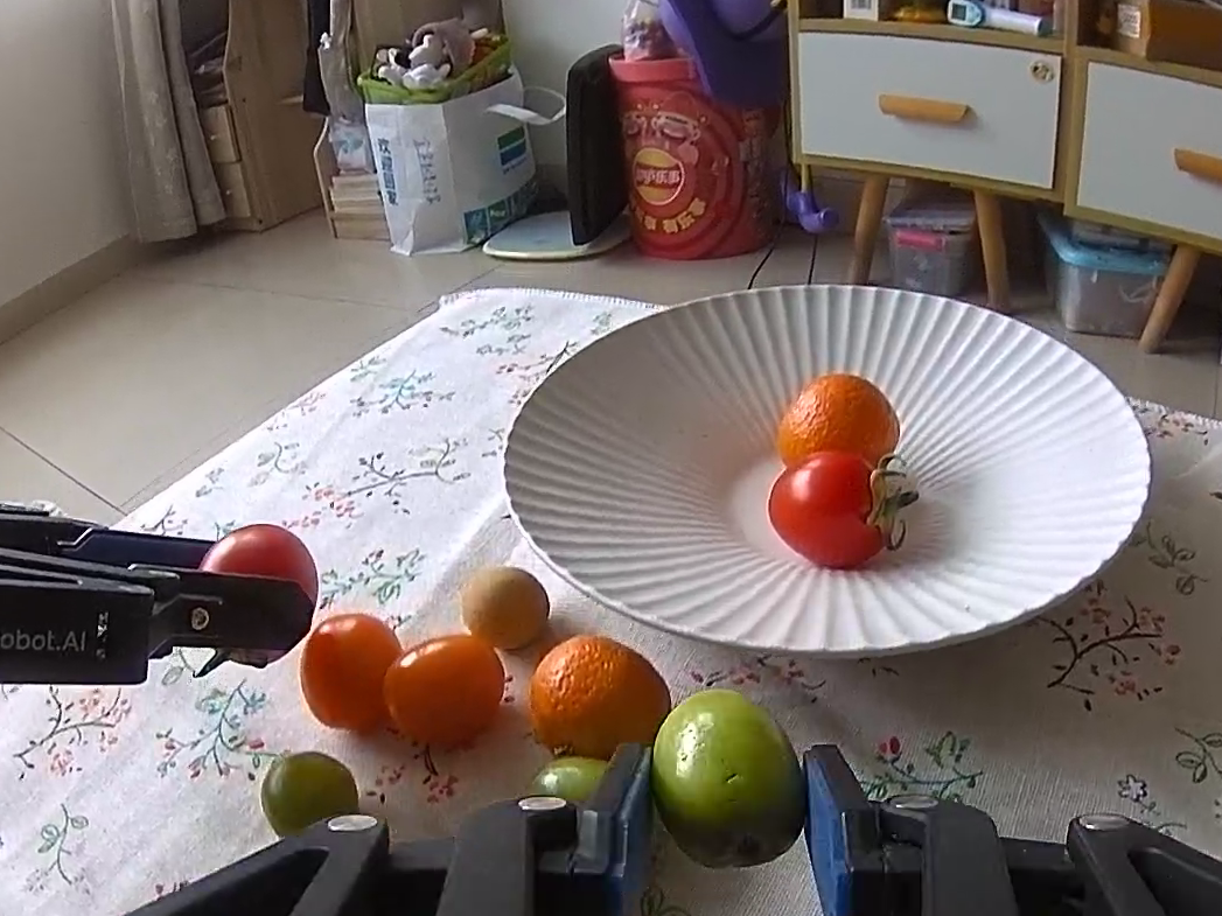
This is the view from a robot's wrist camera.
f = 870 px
1. Does the red tomato at (828, 510) fit in 3 inches of space side to side? True or false?
true
2. Is the tan round fruit at (503, 607) or the white ribbed plate at (641, 473) the nearer one?
the tan round fruit
3. Okay, the red tomato at (828, 510) versus the green fruit at (728, 790): which one's closer to the camera?
the green fruit
